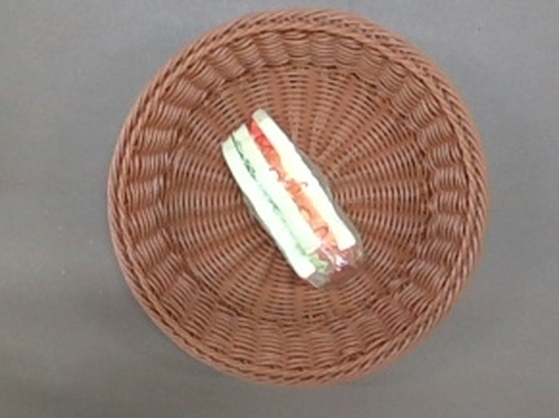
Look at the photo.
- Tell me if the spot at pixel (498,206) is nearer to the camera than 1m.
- yes
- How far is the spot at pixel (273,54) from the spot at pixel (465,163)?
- about 0.172m
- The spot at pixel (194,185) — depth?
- about 0.624m
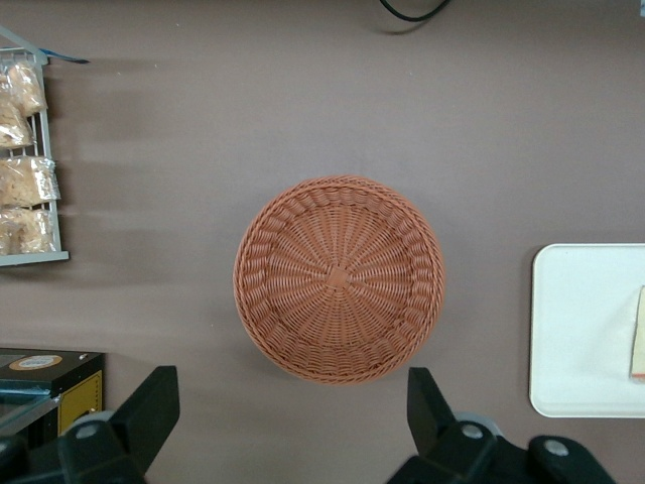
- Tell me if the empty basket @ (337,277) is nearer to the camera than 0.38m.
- no
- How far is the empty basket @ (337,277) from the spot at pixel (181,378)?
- about 0.295m
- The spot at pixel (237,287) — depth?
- about 0.549m
